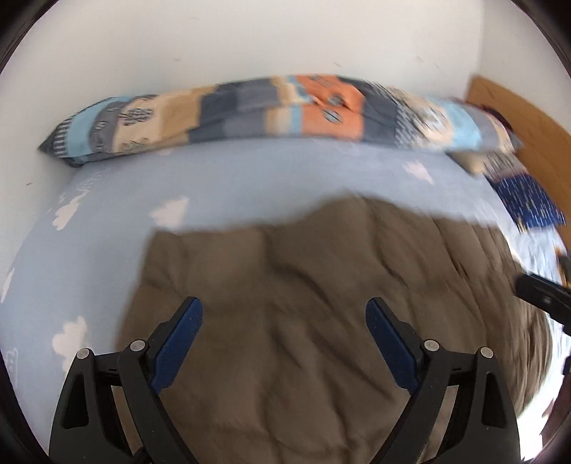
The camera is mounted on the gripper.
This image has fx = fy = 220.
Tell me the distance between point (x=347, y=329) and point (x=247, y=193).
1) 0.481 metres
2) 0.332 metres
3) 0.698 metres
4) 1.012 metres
2
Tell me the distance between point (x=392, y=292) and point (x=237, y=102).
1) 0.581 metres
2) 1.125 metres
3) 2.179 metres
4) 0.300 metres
1
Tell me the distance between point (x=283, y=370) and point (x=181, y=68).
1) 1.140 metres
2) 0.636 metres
1
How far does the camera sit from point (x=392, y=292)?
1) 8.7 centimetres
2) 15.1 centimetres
2
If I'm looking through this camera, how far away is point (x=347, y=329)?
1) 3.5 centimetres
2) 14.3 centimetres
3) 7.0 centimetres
2
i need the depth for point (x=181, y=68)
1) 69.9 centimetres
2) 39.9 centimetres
1
